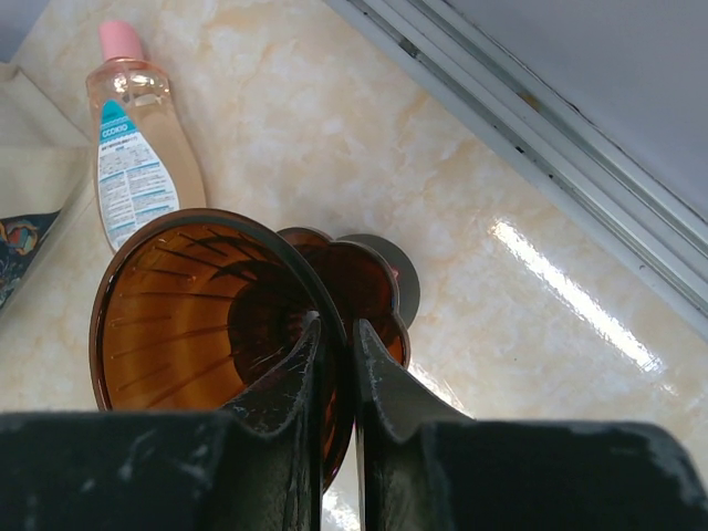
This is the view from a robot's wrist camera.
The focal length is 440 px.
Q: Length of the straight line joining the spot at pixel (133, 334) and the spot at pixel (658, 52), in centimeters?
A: approx. 32 cm
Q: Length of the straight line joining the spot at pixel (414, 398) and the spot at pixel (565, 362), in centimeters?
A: approx. 27 cm
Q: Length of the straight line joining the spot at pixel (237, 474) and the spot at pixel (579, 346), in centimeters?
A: approx. 32 cm
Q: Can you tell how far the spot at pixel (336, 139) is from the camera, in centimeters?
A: approx. 34 cm
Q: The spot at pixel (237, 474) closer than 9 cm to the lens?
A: yes
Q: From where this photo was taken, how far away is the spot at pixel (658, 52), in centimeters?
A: approx. 26 cm
